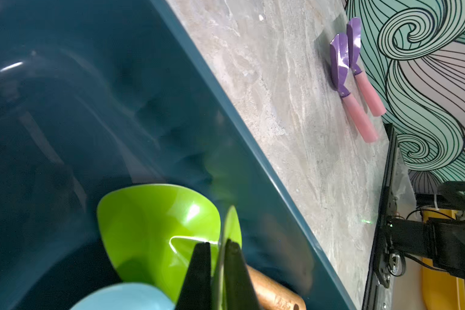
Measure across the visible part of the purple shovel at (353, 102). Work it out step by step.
Physical span ≈ 19.5 cm
Edge pixels: (333, 38), (366, 142)
Apparent span = √((366 - 333)² + (142 - 38)²) = 109 px
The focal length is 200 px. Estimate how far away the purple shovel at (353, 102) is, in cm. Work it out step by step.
Distance from the camera = focal length · physical span / apparent span = 200 · 19.5 / 109 = 35.8 cm
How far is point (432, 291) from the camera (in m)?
0.560
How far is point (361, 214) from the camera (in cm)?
38.2
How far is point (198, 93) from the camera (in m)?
0.100
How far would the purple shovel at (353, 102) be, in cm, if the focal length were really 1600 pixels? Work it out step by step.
Distance from the camera = focal length · physical span / apparent span = 1600 · 19.5 / 109 = 286.2 cm
